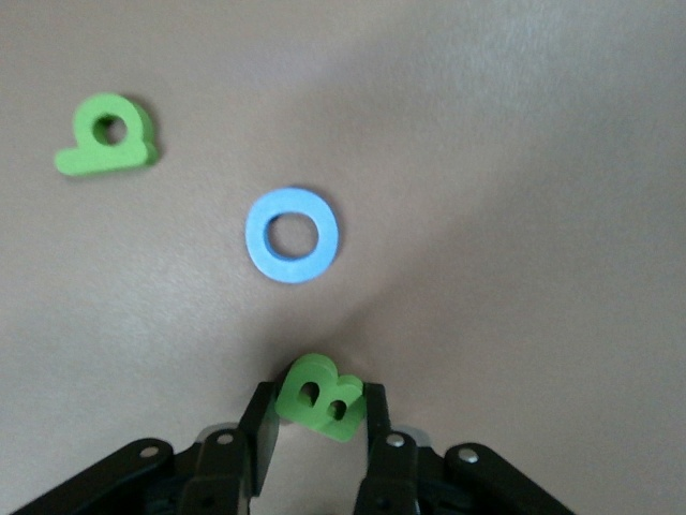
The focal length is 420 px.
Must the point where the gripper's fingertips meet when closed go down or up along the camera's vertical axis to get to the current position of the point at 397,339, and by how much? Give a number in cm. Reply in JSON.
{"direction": "up", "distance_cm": 3.3}

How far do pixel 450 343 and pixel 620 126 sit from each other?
0.316ft

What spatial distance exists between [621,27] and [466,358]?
0.410 feet

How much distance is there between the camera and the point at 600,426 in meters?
0.16

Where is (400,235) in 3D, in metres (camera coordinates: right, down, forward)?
(0.019, -0.010, 0.150)

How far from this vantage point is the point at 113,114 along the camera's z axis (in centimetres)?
13.8

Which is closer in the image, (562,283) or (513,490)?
(513,490)

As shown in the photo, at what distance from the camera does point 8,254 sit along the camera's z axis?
0.15 metres

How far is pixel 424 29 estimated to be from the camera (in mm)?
139

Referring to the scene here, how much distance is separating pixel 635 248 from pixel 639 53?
0.07m

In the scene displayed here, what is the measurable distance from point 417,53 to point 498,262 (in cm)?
7.8

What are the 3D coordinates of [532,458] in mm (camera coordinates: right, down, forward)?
(73, 78, 163)

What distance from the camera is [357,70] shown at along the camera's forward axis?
5.55 inches

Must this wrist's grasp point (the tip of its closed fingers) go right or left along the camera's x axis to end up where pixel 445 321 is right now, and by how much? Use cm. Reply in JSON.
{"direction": "right", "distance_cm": 4.7}

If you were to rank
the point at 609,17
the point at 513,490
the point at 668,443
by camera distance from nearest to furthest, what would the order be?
1. the point at 513,490
2. the point at 609,17
3. the point at 668,443

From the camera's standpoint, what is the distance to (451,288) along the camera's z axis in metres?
0.15

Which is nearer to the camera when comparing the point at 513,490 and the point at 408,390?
the point at 513,490

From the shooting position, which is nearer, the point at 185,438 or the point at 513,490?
the point at 513,490

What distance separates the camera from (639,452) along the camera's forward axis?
16.2 cm

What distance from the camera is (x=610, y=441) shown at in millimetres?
161

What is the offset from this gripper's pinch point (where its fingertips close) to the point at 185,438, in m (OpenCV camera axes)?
(-0.054, 0.008, 0.000)

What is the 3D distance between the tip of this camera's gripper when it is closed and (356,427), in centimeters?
1.8

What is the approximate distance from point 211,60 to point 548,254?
0.14m

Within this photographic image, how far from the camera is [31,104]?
145 mm

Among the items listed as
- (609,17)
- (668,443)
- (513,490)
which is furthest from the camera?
(668,443)

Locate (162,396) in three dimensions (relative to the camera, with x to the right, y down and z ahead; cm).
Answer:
(-7.2, 5.3, 16.2)

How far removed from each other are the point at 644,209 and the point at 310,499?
0.17m
